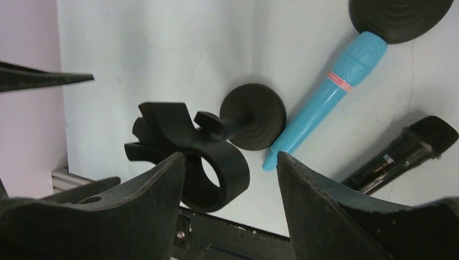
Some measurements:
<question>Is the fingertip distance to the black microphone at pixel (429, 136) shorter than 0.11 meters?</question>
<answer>No</answer>
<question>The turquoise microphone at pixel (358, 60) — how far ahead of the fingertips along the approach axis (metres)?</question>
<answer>0.165 meters</answer>
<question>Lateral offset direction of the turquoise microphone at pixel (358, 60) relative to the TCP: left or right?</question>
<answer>Right</answer>
